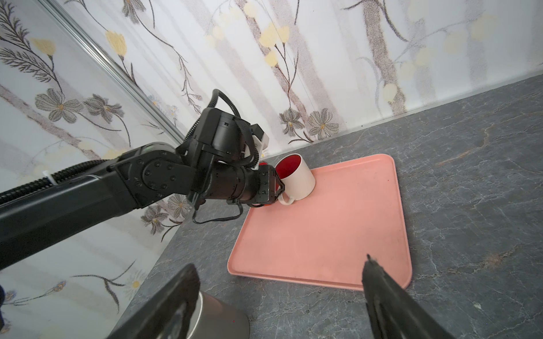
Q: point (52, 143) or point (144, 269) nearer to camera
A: point (52, 143)
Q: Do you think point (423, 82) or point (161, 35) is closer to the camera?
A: point (423, 82)
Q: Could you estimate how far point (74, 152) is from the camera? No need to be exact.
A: about 635 mm
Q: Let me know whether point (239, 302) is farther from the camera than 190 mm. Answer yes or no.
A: yes
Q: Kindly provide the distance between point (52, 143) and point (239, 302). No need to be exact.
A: about 693 mm
